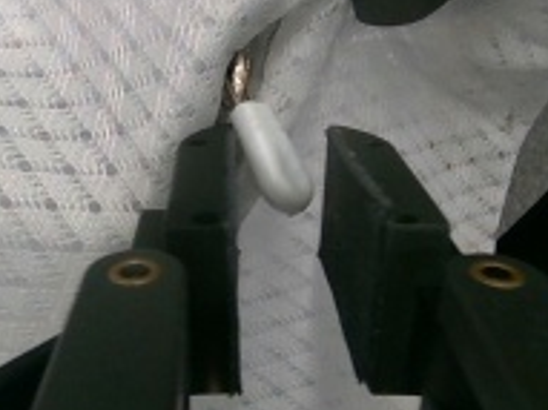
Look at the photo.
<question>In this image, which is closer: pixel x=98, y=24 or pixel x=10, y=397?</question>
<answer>It looks like pixel x=10, y=397 is nearer.</answer>
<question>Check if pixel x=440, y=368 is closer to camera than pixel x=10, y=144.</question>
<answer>yes</answer>
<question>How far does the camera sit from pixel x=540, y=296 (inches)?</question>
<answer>Somewhere near 2.8 in.</answer>
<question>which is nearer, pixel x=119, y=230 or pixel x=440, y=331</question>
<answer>Pixel x=440, y=331 sits closer.</answer>
